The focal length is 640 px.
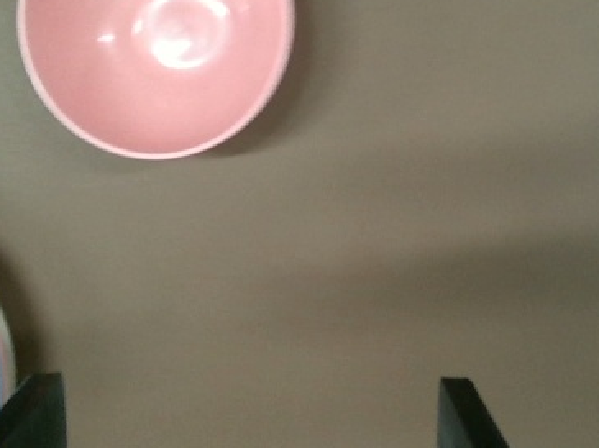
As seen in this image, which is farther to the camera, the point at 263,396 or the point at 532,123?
the point at 263,396

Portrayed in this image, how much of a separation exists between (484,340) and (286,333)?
116 mm

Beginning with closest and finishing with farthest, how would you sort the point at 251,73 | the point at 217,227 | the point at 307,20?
the point at 251,73, the point at 307,20, the point at 217,227

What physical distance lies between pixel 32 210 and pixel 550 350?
1.039 ft

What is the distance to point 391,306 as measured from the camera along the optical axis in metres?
0.377

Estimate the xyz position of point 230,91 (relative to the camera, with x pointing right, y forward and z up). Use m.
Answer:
(-0.037, 0.336, 0.071)

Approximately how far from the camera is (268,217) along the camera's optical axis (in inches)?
14.68

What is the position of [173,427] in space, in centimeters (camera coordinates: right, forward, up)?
(-7.8, 40.3, -12.4)

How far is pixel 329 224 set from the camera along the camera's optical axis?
371 mm

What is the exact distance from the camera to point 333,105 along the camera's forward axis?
1.172 ft

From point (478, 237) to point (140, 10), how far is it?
8.98 inches

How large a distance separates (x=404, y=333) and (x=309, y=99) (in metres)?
0.148

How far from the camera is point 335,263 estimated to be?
1.230 feet

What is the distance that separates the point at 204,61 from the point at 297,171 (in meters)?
0.082

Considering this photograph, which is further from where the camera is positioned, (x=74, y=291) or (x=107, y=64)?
(x=74, y=291)

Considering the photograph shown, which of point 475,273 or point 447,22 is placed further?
point 475,273

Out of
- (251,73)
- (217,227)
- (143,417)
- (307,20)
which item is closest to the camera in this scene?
(251,73)

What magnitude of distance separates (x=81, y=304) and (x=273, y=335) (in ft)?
0.389

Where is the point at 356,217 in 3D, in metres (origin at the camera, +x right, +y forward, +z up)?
(0.033, 0.369, 0.004)

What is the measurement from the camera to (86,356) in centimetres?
39.8

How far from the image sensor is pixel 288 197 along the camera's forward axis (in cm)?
37.0

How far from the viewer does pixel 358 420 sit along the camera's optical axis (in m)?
0.393

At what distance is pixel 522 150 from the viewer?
0.353m
